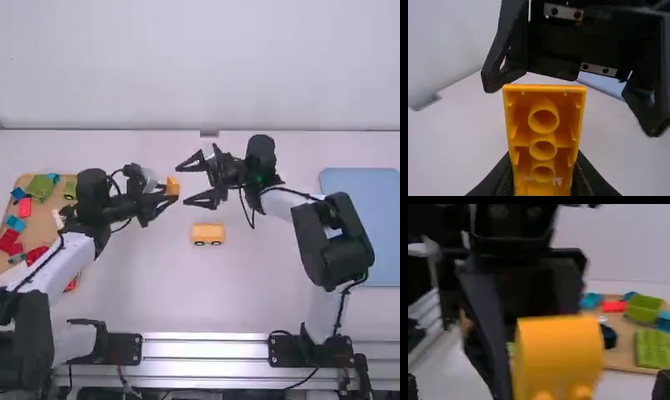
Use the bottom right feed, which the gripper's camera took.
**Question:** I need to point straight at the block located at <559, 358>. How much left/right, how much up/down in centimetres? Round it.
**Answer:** 1 centimeter right and 1 centimeter up

